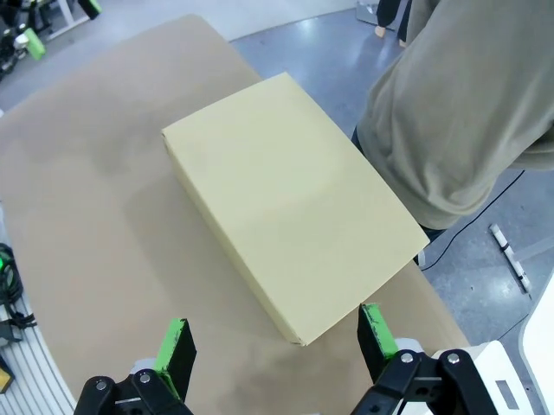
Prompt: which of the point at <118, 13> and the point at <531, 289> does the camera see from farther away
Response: It's the point at <118, 13>.

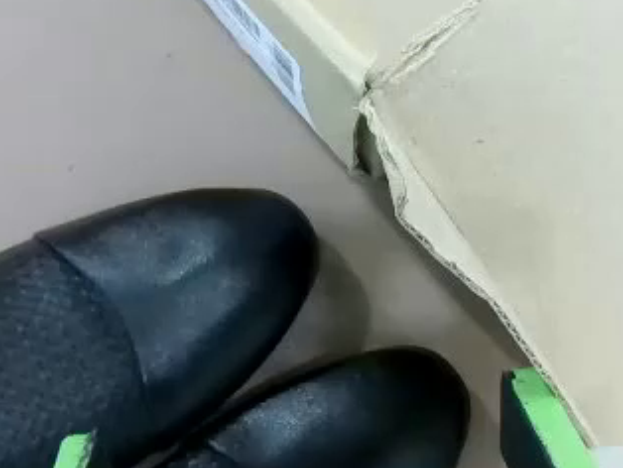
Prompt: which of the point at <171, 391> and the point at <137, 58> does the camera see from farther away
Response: It's the point at <137, 58>.

